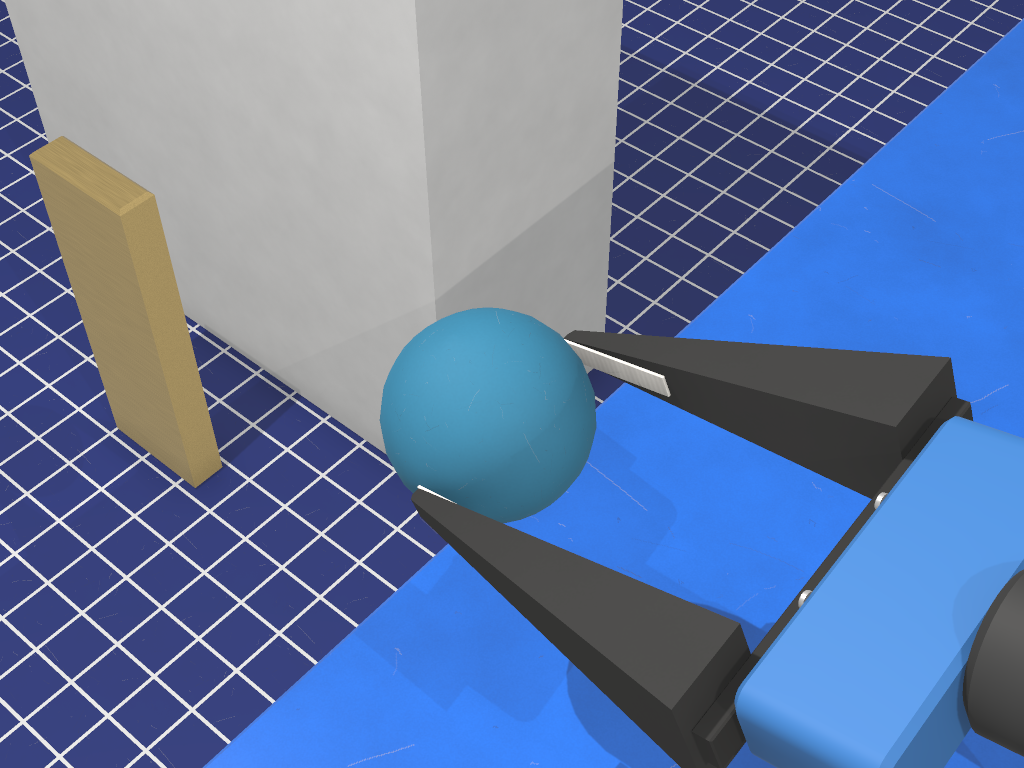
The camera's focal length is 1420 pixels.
Input: Answer this for the image: the surface at x=723, y=369 closer to the camera than the surface at x=600, y=659? Answer yes or no.
Output: No.
Input: Depth of the ball near x=489, y=413 from the viewer? Round it.
Output: 41 cm.
Input: Now find how far the surface at x=655, y=33 is from the ball near x=489, y=413. Round it.
Output: 178 cm.
